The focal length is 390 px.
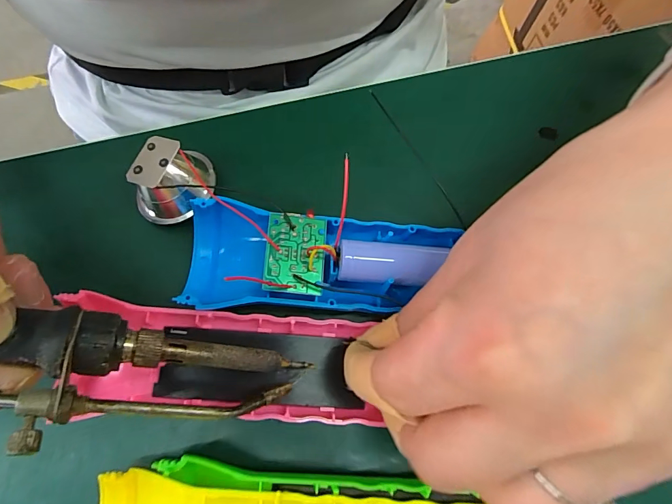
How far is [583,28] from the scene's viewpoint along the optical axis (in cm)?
76.4

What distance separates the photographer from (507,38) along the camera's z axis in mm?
997

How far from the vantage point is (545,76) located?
23.6 centimetres

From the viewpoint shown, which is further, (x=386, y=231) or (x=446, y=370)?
(x=386, y=231)

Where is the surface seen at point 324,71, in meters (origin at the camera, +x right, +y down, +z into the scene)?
(-0.009, -0.120, 0.260)

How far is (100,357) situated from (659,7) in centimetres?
86.9

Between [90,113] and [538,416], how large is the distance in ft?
1.07

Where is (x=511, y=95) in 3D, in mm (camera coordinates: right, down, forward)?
(99, -90, 236)

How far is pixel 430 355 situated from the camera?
0.344 feet

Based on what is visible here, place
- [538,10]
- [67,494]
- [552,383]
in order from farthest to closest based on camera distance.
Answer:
[538,10] → [67,494] → [552,383]

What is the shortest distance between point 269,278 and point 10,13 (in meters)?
0.81

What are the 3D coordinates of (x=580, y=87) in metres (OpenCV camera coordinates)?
(0.136, -0.093, 0.236)

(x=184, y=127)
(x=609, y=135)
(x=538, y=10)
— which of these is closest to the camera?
(x=609, y=135)

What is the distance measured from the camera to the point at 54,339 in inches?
4.10

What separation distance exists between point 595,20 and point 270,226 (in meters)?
0.84

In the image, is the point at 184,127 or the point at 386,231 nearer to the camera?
the point at 386,231

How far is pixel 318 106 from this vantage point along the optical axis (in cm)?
22.9

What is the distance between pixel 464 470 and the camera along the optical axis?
4.22 inches

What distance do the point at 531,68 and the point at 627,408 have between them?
20.7 cm

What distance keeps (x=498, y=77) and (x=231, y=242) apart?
0.18m

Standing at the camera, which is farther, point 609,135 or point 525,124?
point 525,124

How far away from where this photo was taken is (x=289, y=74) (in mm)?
254

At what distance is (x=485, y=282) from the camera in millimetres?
101
